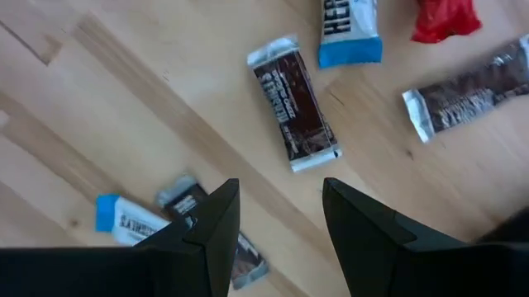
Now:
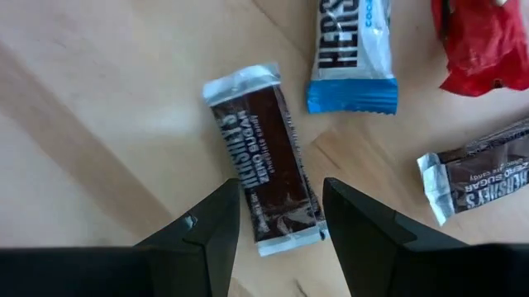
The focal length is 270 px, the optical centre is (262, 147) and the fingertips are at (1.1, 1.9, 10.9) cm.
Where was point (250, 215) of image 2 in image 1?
[284, 142]
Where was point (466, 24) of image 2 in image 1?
out of view
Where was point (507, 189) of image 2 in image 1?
[475, 111]
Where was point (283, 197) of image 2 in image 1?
[306, 127]
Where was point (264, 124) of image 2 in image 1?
[289, 78]
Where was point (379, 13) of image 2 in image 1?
out of view
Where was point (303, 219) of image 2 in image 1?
[321, 142]
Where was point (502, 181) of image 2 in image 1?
[469, 105]
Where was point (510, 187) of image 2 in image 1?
[478, 110]
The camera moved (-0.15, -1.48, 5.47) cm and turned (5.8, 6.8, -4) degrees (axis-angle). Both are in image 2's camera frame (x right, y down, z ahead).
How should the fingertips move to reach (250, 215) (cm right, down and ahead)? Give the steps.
In image 1: (284, 142)
Lens distortion: small
Without the rotation = (284, 142) rotated by (-5.8, -6.8, 4) degrees = (251, 170)
Disparity in y = 170 - 215 = -45 px
Pixels from centre = 170 - 147 = 23 px
Depth = (focal length * move down - pixels from centre * move ahead) / disparity = (270 * (-1.48) - 23 * 5.47) / (-45) = (-399.6 - 125.81) / (-45) = -525.41 / (-45) = 11.7 cm
Right of the camera = (x - centre x) * depth / focal length = (250 - 262) * 11.7 / 270 = -0.5 cm
Down from the camera = (y - centre y) * depth / focal length = (215 - 147) * 11.7 / 270 = 2.9 cm
From the fingertips = (right, down, depth) - fingertips = (-0.5, 2.9, 11.7) - (1.1, 1.9, 10.9) = (-1.6, 1.0, 0.8) cm
Would the fingertips close on that exact spot? maybe
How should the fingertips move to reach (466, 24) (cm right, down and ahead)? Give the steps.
In image 1: out of view, so can't triangulate
Depth: about 8.9 cm
Right of the camera = (x - centre x) * depth / focal length = (466 - 262) * 8.9 / 270 = 6.7 cm
Down from the camera = (y - centre y) * depth / focal length = (24 - 147) * 8.9 / 270 = -4.1 cm
From the fingertips = (right, down, depth) - fingertips = (6.7, -4.1, 8.9) - (1.1, 1.9, 10.9) = (5.6, -6.0, -2.0) cm
Would the fingertips close on that exact spot? no
